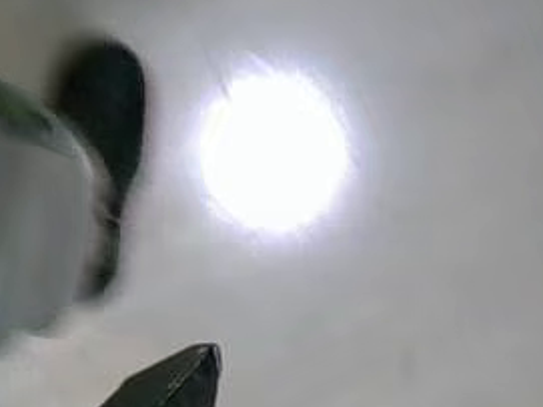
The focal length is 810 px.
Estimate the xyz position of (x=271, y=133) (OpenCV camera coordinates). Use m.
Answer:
(0.001, -0.048, 0.574)

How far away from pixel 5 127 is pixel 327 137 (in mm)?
339

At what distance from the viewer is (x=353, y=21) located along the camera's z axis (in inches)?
21.89

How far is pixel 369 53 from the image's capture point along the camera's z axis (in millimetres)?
560

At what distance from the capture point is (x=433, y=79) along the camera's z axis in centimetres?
56.2

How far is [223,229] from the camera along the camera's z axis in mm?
594

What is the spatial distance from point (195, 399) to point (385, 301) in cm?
51.9

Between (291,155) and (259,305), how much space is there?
117 millimetres

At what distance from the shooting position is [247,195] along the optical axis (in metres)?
0.58

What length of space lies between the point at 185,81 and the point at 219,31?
41 millimetres

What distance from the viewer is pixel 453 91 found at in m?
0.56

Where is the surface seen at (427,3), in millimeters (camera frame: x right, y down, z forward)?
(107, -136, 552)

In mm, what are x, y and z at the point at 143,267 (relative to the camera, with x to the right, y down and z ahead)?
(-91, 47, 603)

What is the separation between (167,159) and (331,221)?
122 millimetres

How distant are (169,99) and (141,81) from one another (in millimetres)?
21

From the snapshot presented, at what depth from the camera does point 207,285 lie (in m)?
0.60

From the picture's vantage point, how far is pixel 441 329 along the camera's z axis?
62.0cm

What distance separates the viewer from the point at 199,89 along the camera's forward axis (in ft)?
1.87
